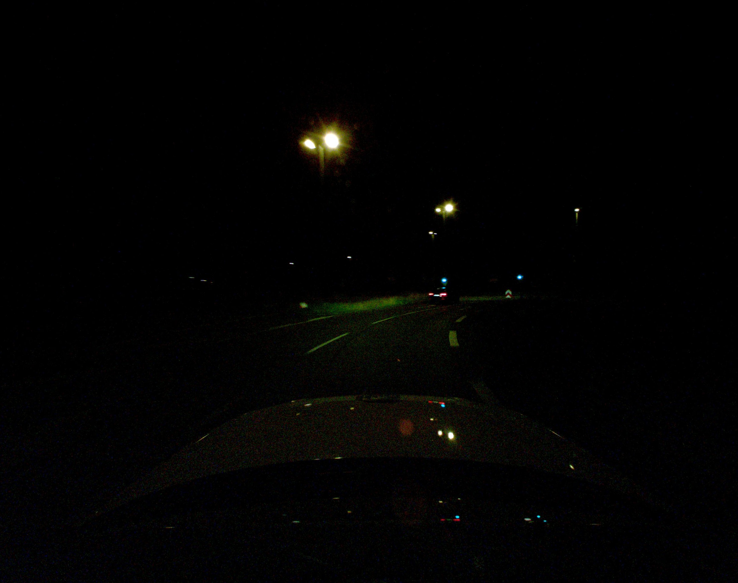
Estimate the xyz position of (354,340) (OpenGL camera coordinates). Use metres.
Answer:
(-0.59, -1.48, -8.22)

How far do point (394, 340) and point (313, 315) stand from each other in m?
8.69

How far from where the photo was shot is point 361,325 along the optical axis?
11.7m

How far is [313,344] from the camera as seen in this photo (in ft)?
24.8

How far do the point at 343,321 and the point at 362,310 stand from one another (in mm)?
5501

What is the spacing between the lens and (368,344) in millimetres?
7704

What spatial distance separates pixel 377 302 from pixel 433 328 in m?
10.6

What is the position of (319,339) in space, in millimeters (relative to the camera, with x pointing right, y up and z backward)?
(-1642, -1470, -8230)

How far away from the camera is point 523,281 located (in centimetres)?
5282

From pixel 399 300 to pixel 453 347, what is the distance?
1686cm

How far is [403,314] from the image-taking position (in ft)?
53.9

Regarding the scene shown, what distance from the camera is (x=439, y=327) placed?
11.2 metres

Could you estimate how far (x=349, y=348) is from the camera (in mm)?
7047

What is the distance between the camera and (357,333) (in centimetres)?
953

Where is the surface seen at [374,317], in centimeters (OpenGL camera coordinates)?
(4, -147, -1502)

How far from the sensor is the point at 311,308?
16080 millimetres
